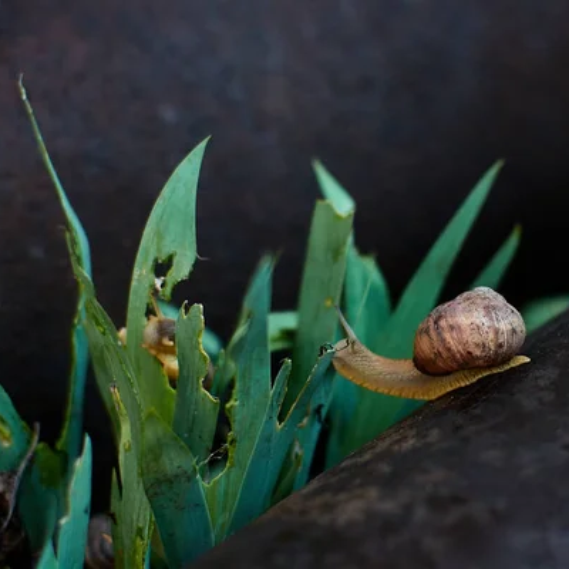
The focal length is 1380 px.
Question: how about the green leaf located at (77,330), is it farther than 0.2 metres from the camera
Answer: Yes

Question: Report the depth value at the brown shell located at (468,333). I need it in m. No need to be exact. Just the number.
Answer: 0.37

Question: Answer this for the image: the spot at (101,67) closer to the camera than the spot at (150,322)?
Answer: No

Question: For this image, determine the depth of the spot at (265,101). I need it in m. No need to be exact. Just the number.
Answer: 0.49

